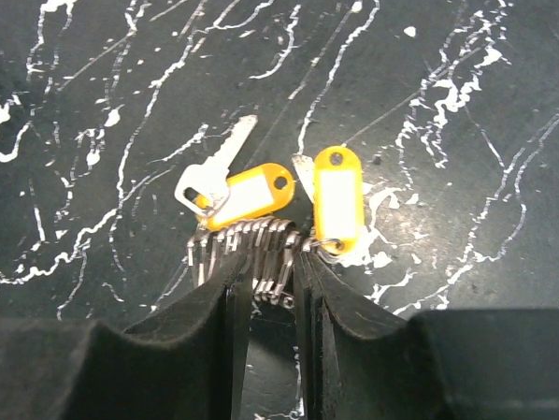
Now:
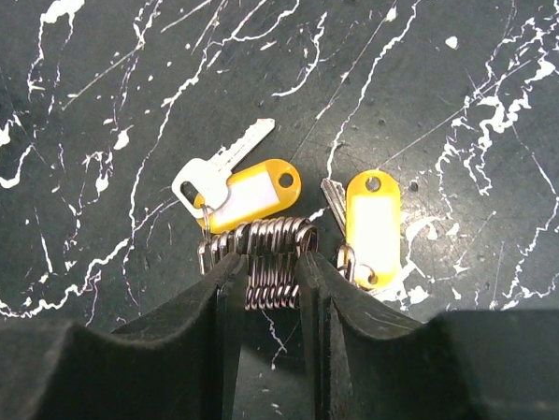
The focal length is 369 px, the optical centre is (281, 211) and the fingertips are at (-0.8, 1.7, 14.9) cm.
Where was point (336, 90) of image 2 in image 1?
[306, 73]
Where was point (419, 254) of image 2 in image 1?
[382, 222]
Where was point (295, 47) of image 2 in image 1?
[271, 35]
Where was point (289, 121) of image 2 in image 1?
[264, 101]
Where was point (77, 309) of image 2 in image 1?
[66, 275]
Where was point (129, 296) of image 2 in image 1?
[115, 262]
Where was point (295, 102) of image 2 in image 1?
[271, 84]
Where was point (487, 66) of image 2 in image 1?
[441, 53]
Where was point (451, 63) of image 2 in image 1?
[410, 49]
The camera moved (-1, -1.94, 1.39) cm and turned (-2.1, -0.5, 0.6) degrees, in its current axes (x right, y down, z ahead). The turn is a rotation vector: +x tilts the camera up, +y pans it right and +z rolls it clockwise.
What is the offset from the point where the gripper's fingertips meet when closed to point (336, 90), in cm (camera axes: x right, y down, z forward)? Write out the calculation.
Match in image 1: (306, 73)
Lens distortion: small
With the camera's turn undone = (306, 73) rotated by (2.1, 0.5, -0.6) degrees = (308, 57)
Parallax in y = 57 - 90 = -33 px
Pixels from centre = 57 - 211 = -154 px
Depth = (focal length × move down - pixels from centre × move ahead) / parallax = (369 × (-1.94) - (-154) × 1.39) / (-33) = (-715.86 - (-214.06)) / (-33) = -501.8 / (-33) = 15.2 cm
Right of the camera = (x - centre x) × depth / focal length = (336 - 281) × 15.2 / 369 = 2.3 cm
Down from the camera = (y - centre y) × depth / focal length = (90 - 211) × 15.2 / 369 = -5.0 cm
Offset = (right, down, depth) - fingertips = (2.3, -5.0, 15.2) - (-0.8, 1.7, 14.9) = (3.1, -6.7, 0.3) cm
Between the fingers? no
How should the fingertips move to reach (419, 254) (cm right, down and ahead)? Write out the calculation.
Match in image 1: (382, 222)
Lens distortion: small
With the camera's turn undone = (382, 222) rotated by (2.1, 0.5, -0.6) degrees = (385, 207)
Parallax in y = 207 - 254 = -47 px
Pixels from centre = 207 - 211 = -4 px
Depth = (focal length × move down - pixels from centre × move ahead) / parallax = (369 × (-1.94) - (-4) × 1.39) / (-47) = (-715.86 - (-5.56)) / (-47) = -710.3 / (-47) = 15.1 cm
Right of the camera = (x - centre x) × depth / focal length = (419 - 281) × 15.1 / 369 = 5.6 cm
Down from the camera = (y - centre y) × depth / focal length = (254 - 211) × 15.1 / 369 = 1.8 cm
Offset = (right, down, depth) - fingertips = (5.6, 1.8, 15.1) - (-0.8, 1.7, 14.9) = (6.4, 0.1, 0.2) cm
Between the fingers? no
